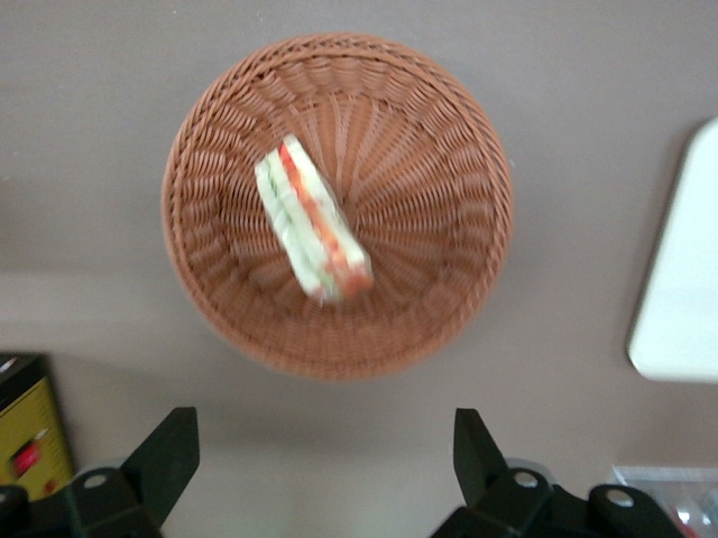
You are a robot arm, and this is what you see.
What's the spatial distance between the tray at column 684, row 281 and the sandwich at column 312, row 219?
Options: 38.8 centimetres | 11.2 centimetres | 20.8 centimetres | 72.3 centimetres
38.8 centimetres
What's the spatial distance between the basket at column 449, row 281 and the spot at pixel column 116, row 503?
Options: 35.2 centimetres | 4.8 centimetres | 9.3 centimetres | 18.1 centimetres
35.2 centimetres
What's the spatial distance between the spot at pixel column 548, row 351 and the spot at pixel column 30, row 192?
Options: 54.2 centimetres | 96.1 centimetres
54.2 centimetres
What's the spatial distance between the spot at pixel column 537, row 313 and the spot at pixel column 651, row 56?
Options: 25.2 centimetres | 54.4 centimetres | 11.7 centimetres | 117.6 centimetres
25.2 centimetres
What's the spatial distance between the spot at pixel column 527, row 472 and the spot at pixel column 201, row 79?
Options: 83.6 centimetres | 39.4 centimetres | 376.8 centimetres | 177.5 centimetres
39.4 centimetres
The tray at column 684, row 281 is how far from the camera?
Options: 104.6 centimetres | 44.1 centimetres | 67.9 centimetres
44.1 centimetres
